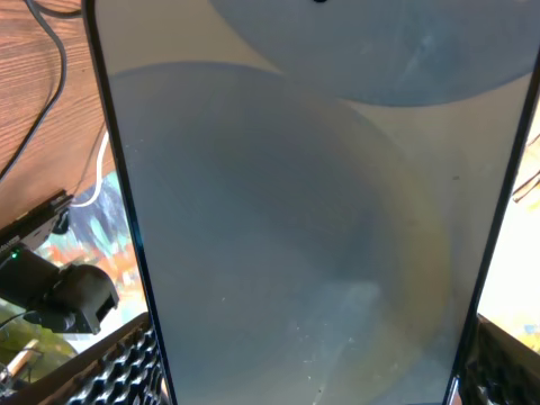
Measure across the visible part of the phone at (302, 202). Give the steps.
Actual size ≈ 7.9 cm
Edges: (127, 202), (506, 202)
Apparent size = 506 − 127 = 379 px
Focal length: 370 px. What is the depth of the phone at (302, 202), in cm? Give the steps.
Distance from the camera = focal length × actual size / apparent size = 370 × 7.9 / 379 = 7.7 cm
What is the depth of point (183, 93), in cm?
6.9
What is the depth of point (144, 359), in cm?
7.7
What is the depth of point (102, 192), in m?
1.09
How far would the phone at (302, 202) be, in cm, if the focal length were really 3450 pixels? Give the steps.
Distance from the camera = focal length × actual size / apparent size = 3450 × 7.9 / 379 = 71.9 cm
